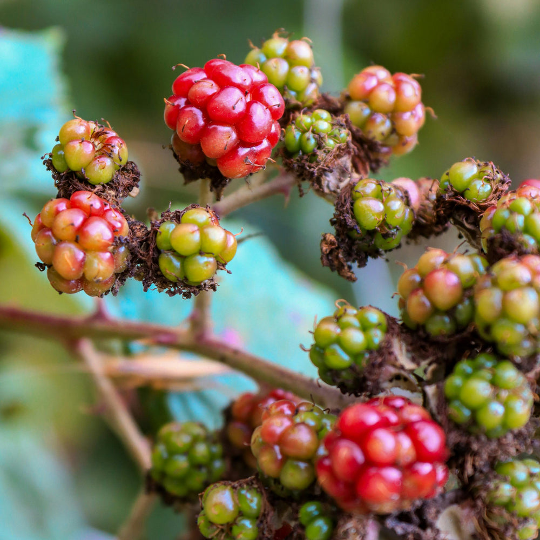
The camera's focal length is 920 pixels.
How much is the width of the unripe blackberry at pixel (383,456)?
1.6cm

Check whether the width of the ripening blackberry at pixel (81,243) is under 2.6cm. (yes/no)
yes

How long is the brown dried bract at pixel (103,190), as best you can tell?
1.2cm

How much jaw opening does the green blackberry at pixel (439,292) require?
1.3cm

distance from camera to the ripening blackberry at pixel (81,243)?
12.2cm

